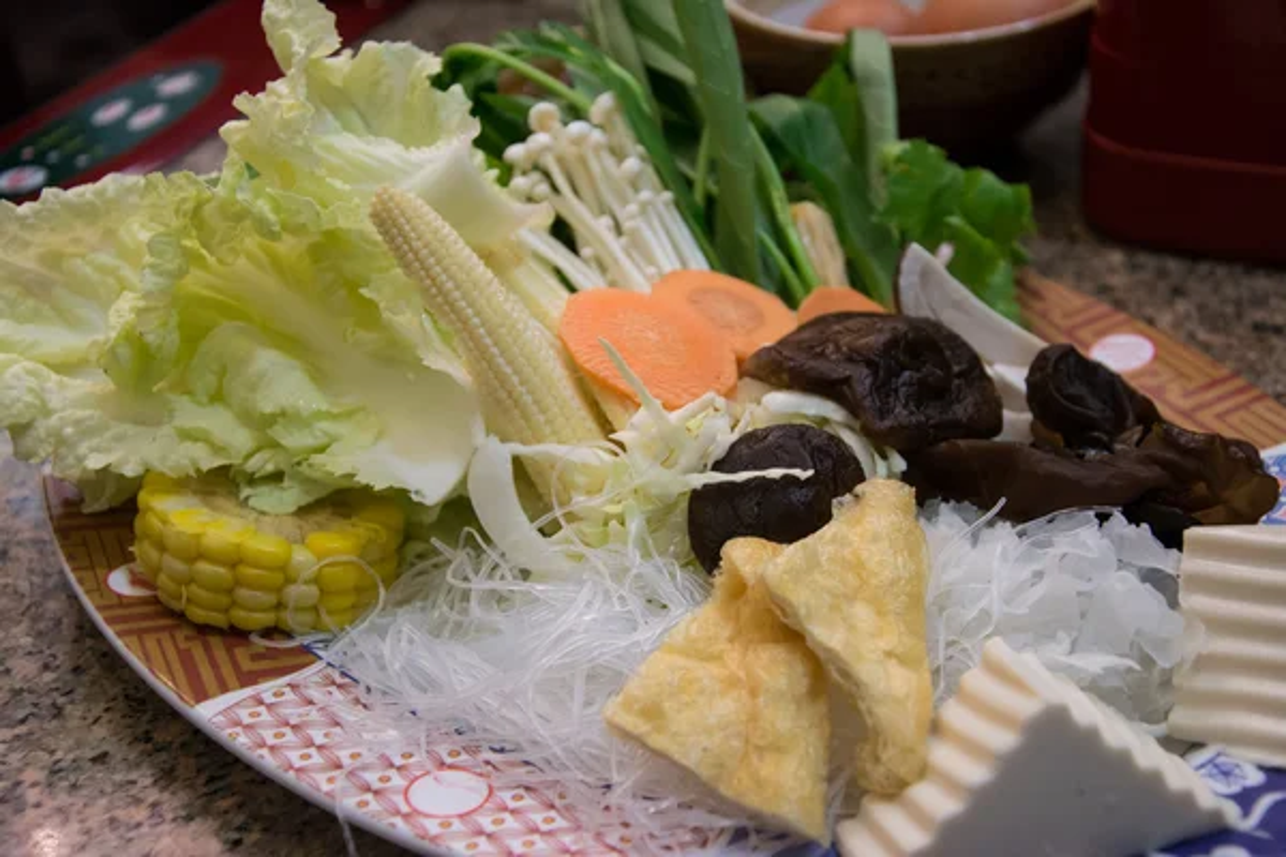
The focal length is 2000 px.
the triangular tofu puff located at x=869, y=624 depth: 36.6 cm
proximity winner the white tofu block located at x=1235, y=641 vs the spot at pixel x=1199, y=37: The white tofu block located at x=1235, y=641
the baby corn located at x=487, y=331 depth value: 43.6 cm
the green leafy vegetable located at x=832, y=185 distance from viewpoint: 54.3 cm
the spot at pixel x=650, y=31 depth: 54.7 cm
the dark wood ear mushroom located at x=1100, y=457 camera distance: 42.4 cm
